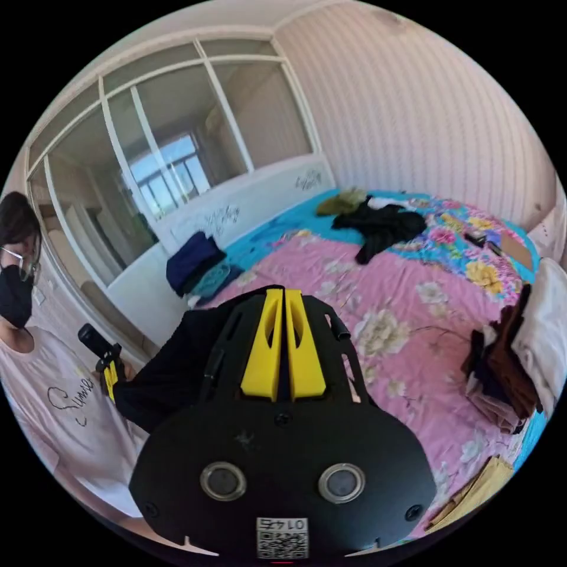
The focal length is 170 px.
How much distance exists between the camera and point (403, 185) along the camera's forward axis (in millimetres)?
1207

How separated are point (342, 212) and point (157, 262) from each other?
62.36 inches

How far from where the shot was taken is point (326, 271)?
2.513 feet

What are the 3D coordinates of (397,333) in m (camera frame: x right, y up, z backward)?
(0.359, -0.139, -0.447)

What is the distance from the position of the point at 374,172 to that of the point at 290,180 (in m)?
0.91

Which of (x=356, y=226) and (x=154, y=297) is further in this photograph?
(x=154, y=297)

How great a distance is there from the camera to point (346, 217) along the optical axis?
1022mm

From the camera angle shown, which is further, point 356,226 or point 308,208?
point 308,208

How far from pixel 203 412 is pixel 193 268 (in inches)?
36.00

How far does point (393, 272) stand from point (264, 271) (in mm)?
657

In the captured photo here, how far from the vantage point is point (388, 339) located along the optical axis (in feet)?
1.47

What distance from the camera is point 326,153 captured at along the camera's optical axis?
5.186 feet

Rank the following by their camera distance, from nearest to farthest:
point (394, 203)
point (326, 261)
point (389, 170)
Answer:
point (326, 261) < point (394, 203) < point (389, 170)

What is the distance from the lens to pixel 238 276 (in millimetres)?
992

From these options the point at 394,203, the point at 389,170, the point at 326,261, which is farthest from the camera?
the point at 389,170

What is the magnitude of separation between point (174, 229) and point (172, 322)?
90.0cm

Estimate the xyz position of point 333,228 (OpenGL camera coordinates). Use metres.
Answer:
(0.331, 0.417, -1.049)

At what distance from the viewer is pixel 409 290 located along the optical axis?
1.723 feet

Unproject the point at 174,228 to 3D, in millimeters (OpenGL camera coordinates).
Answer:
(-859, 481, -1077)

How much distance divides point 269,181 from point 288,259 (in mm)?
953

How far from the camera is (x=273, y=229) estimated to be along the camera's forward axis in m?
1.37

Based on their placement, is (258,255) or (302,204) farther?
(302,204)

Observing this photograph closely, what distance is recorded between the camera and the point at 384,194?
4.263 ft
